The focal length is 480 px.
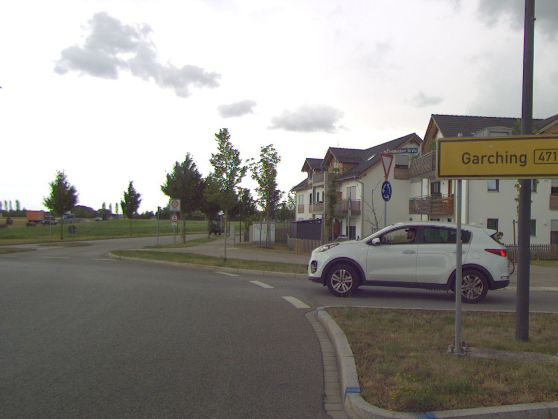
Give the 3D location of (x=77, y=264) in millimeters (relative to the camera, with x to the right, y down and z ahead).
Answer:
(-6430, 1726, 16337)

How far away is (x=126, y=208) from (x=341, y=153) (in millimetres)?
25915

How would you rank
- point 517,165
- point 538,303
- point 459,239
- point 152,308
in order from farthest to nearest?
point 459,239, point 538,303, point 152,308, point 517,165

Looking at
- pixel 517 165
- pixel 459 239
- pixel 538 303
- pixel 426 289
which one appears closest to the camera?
pixel 517 165

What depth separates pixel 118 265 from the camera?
52.5ft

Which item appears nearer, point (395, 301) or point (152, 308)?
point (152, 308)

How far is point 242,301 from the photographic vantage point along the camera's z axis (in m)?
8.79

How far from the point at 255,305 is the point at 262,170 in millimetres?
26622

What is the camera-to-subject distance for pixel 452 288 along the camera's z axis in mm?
11001

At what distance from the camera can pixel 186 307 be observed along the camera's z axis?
8103 millimetres

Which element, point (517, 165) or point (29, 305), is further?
point (29, 305)

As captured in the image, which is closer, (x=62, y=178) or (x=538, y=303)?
(x=538, y=303)

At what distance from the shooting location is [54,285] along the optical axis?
10.7 m

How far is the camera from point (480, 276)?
30.8ft

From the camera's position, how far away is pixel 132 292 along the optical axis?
9783 mm

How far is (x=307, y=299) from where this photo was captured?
906 cm

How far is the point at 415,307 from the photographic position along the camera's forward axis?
7.77 meters

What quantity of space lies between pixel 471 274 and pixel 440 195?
24.8 metres

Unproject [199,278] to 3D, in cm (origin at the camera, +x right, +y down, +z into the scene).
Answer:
(-194, 167, 1220)

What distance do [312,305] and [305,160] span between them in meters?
51.3

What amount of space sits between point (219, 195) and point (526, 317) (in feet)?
49.0

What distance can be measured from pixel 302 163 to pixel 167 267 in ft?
146

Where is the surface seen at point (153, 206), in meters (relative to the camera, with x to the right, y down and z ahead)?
(-9.13, -0.20, 36.60)
